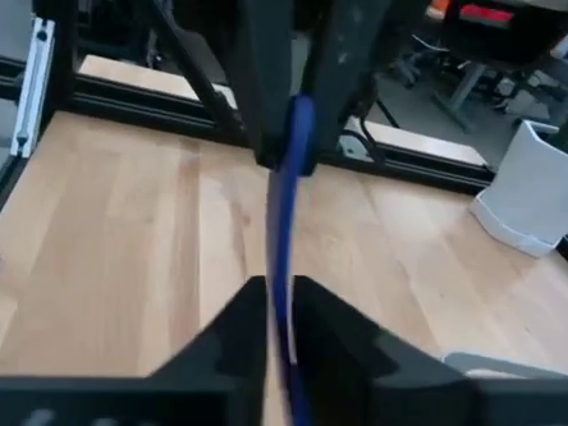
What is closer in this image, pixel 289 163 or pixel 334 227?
pixel 289 163

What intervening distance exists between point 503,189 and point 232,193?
14.64 inches

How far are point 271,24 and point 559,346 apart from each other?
0.518 m

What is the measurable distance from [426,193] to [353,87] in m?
0.581

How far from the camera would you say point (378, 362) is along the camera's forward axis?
0.207 ft

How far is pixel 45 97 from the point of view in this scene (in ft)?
1.466

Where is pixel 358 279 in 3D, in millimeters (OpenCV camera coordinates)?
(76, 70, 441)

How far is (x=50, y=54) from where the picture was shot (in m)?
0.426

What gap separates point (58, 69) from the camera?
0.449 meters

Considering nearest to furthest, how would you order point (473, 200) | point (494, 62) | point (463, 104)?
point (494, 62) < point (473, 200) < point (463, 104)

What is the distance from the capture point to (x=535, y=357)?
17.50 inches

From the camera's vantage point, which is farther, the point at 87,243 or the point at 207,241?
the point at 207,241

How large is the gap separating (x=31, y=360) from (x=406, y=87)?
13.166ft

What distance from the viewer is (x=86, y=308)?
304 mm

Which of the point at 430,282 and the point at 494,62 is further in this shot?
the point at 430,282

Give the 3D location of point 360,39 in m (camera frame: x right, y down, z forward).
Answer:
(0.017, -0.039, 0.095)

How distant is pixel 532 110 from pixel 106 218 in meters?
4.427

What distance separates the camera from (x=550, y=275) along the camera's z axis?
579mm

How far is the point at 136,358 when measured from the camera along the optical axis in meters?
0.289

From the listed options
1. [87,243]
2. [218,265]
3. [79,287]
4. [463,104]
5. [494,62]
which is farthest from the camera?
[463,104]

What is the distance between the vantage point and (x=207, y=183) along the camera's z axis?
1.569ft

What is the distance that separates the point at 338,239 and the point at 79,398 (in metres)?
0.455

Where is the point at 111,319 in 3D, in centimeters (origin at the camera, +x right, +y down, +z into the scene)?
(-13.3, 8.2, 30.6)
